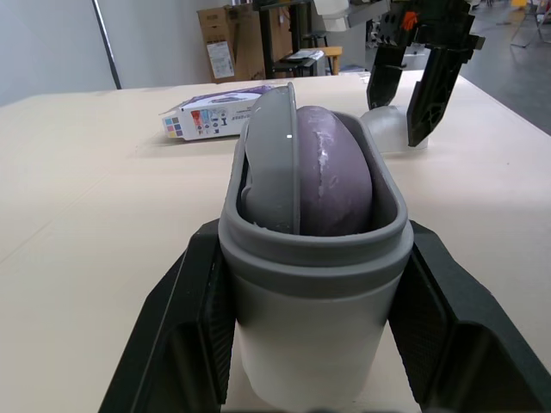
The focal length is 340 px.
I need to know: is the spot at pixel (217, 96) nearer the camera than the spot at pixel (304, 172) is? (Y/N)
N
Range to the spot at pixel (362, 270)? Answer in a sentence.
The spot at pixel (362, 270) appears at a camera distance of 2.4 inches.
Which sits in front relative to the camera, the spot at pixel (434, 255) or the spot at pixel (56, 255)? Answer in a sentence.
Of the spot at pixel (56, 255) and the spot at pixel (434, 255), the one nearer the lens is the spot at pixel (434, 255).
How far off is the grey soap case @ (314, 327) from whoever took this picture? Answer in a sentence.
The grey soap case @ (314, 327) is at a depth of 2.7 inches.
Compute the norm of the vector from the spot at pixel (304, 172) to the grey soap case @ (314, 327). Answer in a sentence.
In the real scene, the spot at pixel (304, 172) and the grey soap case @ (314, 327) are separated by 1.3 inches, point to point.
The spot at pixel (331, 206) is how far from the camera? Answer in a sentence.
The distance between the lens and the spot at pixel (331, 206) is 2.8 inches.
please estimate depth for the spot at pixel (318, 258)
Answer in a sentence.
The spot at pixel (318, 258) has a depth from the camera of 2.4 inches.
